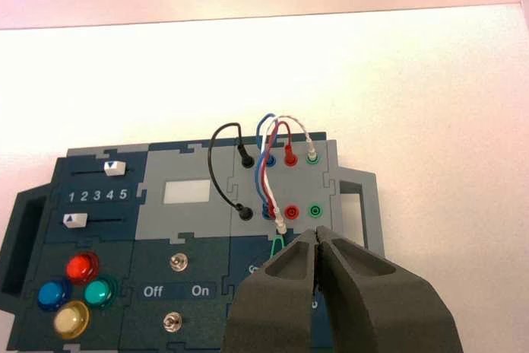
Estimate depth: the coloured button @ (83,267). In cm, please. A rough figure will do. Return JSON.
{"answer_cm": 31}

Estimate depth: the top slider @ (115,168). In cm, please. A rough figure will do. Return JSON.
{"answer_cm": 34}

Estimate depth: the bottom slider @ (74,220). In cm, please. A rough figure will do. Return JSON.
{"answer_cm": 33}

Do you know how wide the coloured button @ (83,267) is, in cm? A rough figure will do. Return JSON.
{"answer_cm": 3}

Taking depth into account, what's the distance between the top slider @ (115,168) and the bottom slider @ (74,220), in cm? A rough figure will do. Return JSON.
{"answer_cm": 6}

